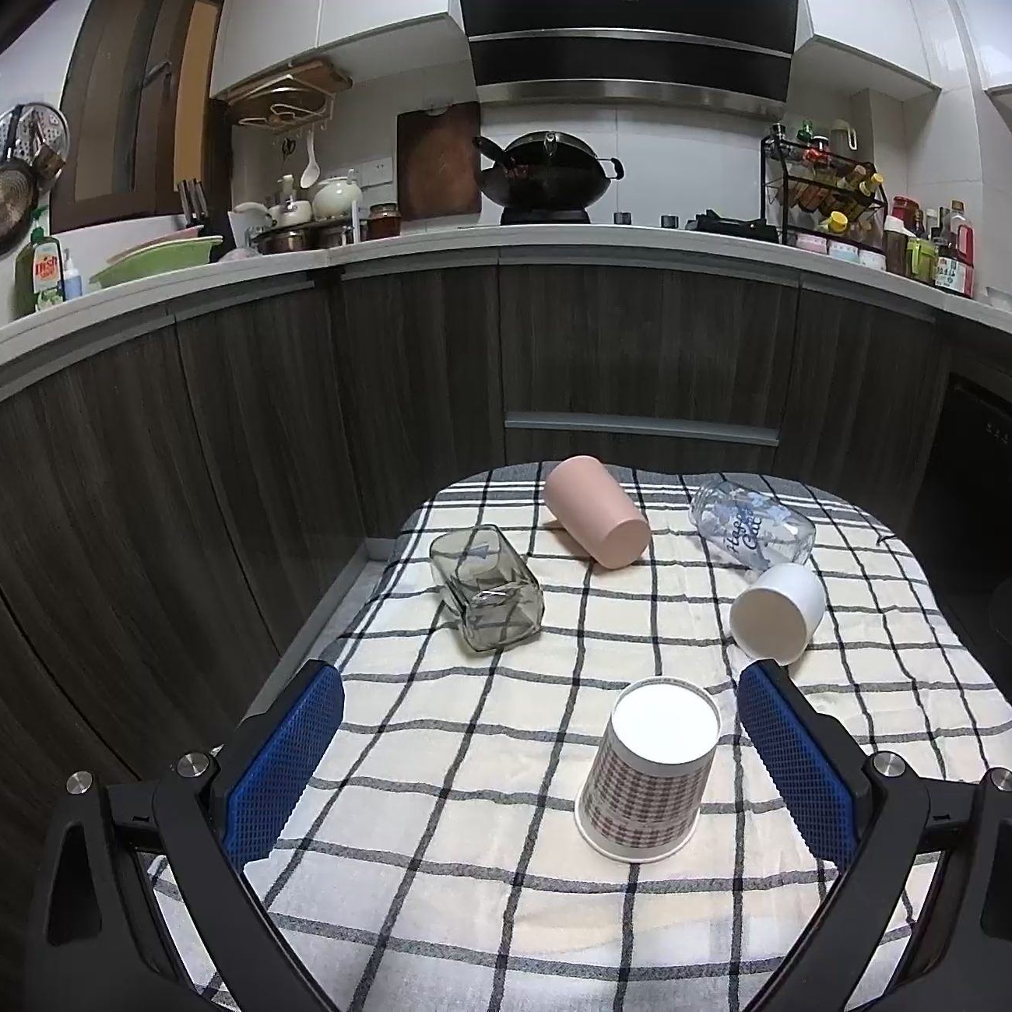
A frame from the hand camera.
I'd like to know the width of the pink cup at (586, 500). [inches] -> ~2.6in.
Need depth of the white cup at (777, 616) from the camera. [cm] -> ~32.0cm.
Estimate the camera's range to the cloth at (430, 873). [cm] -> ~20.5cm.
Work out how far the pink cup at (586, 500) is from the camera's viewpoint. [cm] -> ~44.8cm.
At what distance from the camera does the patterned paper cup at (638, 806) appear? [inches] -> ~7.6in.
